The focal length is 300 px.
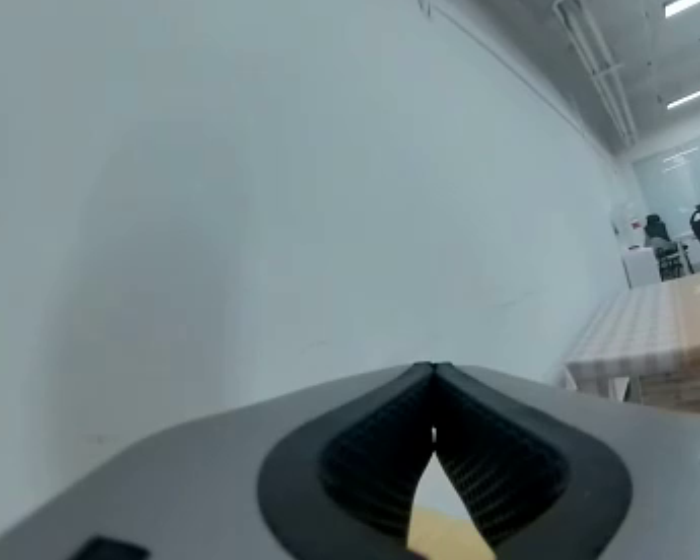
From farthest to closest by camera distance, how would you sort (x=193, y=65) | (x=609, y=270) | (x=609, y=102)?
(x=609, y=102)
(x=609, y=270)
(x=193, y=65)

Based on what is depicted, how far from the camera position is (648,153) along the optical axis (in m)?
3.956

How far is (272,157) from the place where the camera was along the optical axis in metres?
0.486

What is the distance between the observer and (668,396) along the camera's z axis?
1.257 metres

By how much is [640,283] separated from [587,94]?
301.5 cm

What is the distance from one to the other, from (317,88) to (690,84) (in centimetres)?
682.0

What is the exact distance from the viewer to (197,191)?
416 mm

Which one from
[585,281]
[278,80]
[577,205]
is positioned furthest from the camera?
[577,205]

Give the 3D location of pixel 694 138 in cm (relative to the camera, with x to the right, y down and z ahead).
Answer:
(662.5, -245.8, 313.6)

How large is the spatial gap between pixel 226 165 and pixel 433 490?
0.667 metres

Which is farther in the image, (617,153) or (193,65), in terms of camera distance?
(617,153)

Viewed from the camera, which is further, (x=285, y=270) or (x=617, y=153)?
(x=617, y=153)

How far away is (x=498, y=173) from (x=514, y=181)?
0.127 metres

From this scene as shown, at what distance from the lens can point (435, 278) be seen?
656mm

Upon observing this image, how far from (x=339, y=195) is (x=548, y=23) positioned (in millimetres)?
3302

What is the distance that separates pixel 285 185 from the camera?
19.35 inches

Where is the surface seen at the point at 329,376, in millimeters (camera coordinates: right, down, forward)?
(-34, 149, 489)

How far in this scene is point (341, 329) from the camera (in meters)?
0.516

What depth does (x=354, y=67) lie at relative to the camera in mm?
612

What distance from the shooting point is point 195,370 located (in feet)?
1.283

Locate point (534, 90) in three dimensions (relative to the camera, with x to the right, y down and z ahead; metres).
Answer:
(1.184, -1.240, 1.513)

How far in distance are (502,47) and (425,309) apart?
1696 mm

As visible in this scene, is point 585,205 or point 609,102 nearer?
point 585,205
